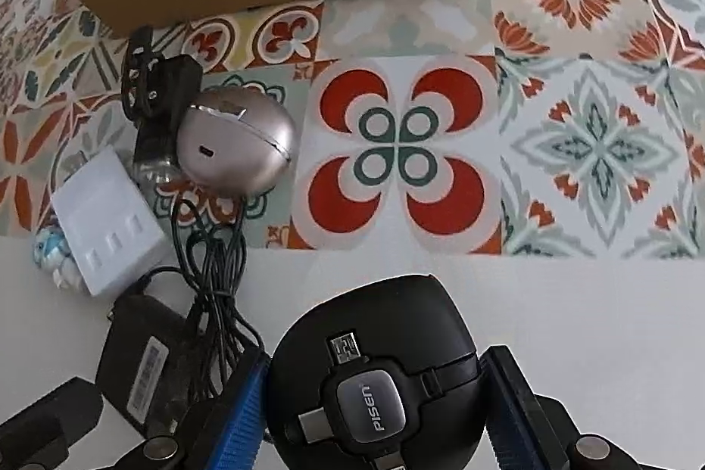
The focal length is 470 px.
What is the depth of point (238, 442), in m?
0.084
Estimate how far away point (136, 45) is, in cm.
19.4
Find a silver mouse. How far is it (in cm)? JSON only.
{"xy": [235, 143], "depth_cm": 18.8}
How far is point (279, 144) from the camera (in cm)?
19.0
